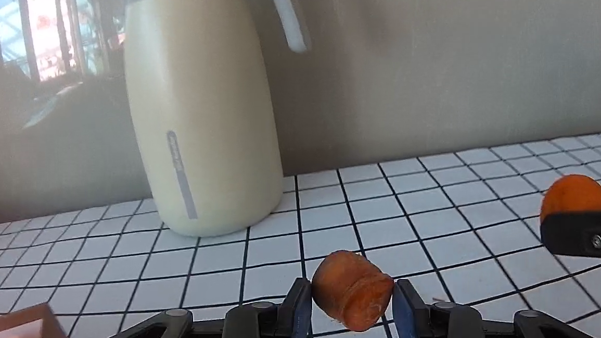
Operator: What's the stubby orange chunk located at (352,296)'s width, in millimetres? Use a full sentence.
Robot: In reality, the stubby orange chunk located at (352,296) is 32 mm wide.
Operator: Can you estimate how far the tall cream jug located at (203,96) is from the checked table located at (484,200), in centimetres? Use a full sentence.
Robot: The estimated distance from the tall cream jug located at (203,96) to the checked table located at (484,200) is 27.0 cm.
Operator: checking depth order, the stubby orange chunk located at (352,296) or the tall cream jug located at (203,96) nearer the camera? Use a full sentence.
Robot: Comparing how far the stubby orange chunk located at (352,296) and the tall cream jug located at (203,96) are from the camera, the nearer is the stubby orange chunk.
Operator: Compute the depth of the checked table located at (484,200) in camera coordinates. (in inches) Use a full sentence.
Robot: In camera coordinates, the checked table located at (484,200) has a depth of 14.2 in.
